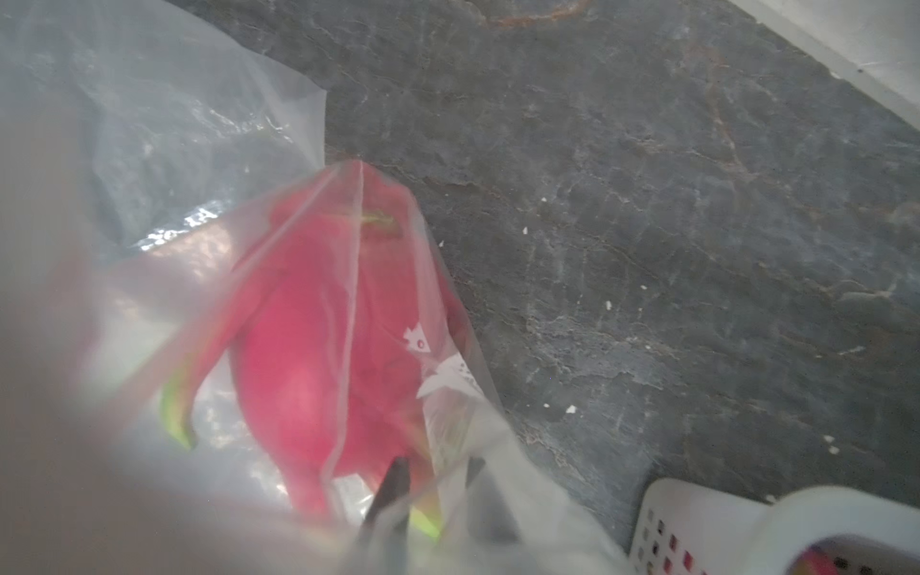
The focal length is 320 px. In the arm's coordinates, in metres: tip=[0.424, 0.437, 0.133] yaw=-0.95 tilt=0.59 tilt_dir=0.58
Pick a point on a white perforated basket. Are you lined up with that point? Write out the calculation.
White perforated basket: pixel (752, 547)
Spot straight below the gripper: (440, 395)
Offset right in the image ≈ 0.101 m
Offset up in the image ≈ -0.027 m
Image right, in the arm's axes = (cos(yaw), sin(yaw)) = (cos(-0.95), sin(-0.95)) = (0.582, -0.813)
Image up, in the arm's axes = (-sin(yaw), cos(yaw)) = (0.813, 0.582)
Move = offset right × image right + offset up × image up = 0.101 × (0.582, -0.813) + (-0.027) × (0.813, 0.582) = (0.037, -0.098) m
New position = tip + move = (0.424, 0.437) + (0.037, -0.098) = (0.461, 0.339) m
Length of the move = √(0.037² + (-0.098)²) = 0.105 m
Lined up (within 0.02 m)? 0.105 ≥ 0.02, so no
